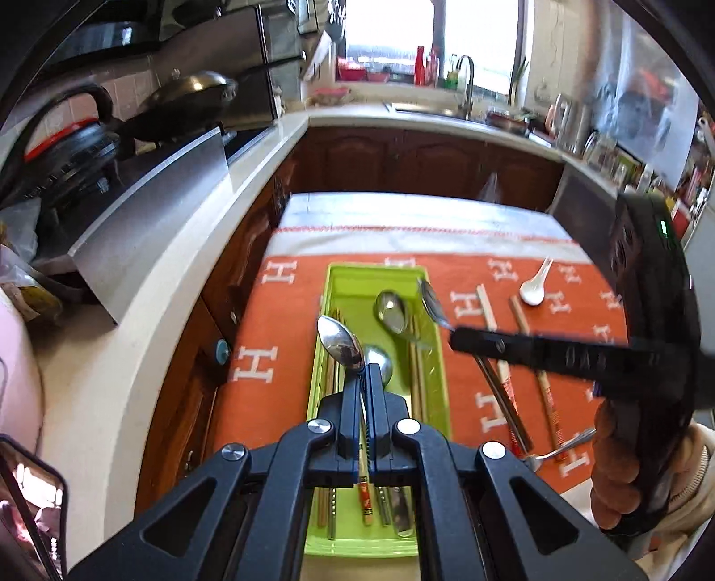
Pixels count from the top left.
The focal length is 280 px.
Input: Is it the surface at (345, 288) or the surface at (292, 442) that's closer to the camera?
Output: The surface at (292, 442)
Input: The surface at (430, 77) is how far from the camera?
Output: About 1079 millimetres
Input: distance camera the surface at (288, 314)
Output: About 331 millimetres
